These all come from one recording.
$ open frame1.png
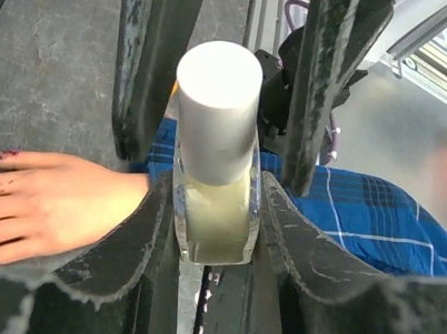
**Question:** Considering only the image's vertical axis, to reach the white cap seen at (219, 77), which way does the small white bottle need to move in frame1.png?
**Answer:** up

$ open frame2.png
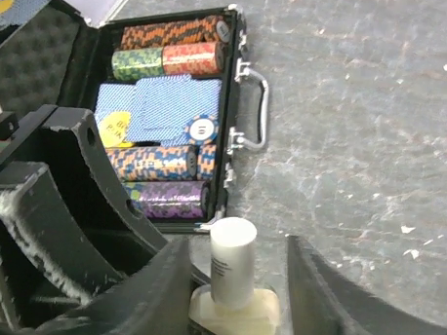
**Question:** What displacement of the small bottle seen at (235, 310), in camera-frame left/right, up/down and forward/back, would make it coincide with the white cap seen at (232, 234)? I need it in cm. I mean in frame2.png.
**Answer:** 0.1 centimetres to the left, 2.9 centimetres up, 1.3 centimetres back

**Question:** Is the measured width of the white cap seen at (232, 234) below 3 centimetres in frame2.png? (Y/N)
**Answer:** Y

